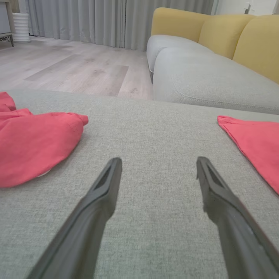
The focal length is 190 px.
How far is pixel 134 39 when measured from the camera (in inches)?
131.08

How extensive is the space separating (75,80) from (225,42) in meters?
1.309

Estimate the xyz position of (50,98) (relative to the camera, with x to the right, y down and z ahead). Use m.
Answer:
(-0.159, -0.074, 0.360)

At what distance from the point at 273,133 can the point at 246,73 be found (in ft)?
2.410

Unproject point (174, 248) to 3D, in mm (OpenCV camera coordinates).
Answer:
(27, 84, 140)

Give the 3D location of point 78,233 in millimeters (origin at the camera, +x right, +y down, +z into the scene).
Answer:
(-20, 32, 64)

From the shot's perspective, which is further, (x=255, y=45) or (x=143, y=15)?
(x=143, y=15)

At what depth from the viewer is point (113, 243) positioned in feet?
0.463

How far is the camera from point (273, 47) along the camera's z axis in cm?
98.3

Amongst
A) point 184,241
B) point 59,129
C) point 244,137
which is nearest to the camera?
point 184,241

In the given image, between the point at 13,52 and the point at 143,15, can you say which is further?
the point at 143,15

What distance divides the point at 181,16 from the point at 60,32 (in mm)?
2092

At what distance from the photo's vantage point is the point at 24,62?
1928mm

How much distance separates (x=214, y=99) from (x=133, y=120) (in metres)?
0.388

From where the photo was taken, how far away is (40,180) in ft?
0.609

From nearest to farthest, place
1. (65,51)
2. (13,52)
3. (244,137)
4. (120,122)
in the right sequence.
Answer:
1. (244,137)
2. (120,122)
3. (13,52)
4. (65,51)

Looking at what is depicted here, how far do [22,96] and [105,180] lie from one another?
34.4cm

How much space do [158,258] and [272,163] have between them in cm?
17.0

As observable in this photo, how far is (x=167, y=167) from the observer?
209 millimetres

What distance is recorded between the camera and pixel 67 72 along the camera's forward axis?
5.859 ft

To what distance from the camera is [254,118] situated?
358 millimetres

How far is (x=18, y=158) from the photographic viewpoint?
7.18 inches

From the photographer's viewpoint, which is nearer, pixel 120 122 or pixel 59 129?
pixel 59 129
